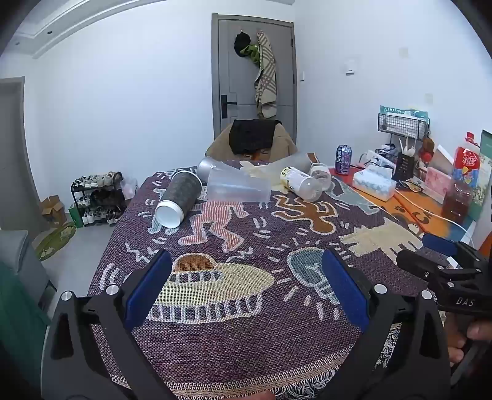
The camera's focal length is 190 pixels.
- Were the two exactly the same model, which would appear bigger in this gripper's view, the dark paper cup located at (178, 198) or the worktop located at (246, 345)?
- The worktop.
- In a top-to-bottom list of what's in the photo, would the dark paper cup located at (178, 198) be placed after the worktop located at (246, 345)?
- No.
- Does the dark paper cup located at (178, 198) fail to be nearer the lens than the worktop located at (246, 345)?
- Yes.
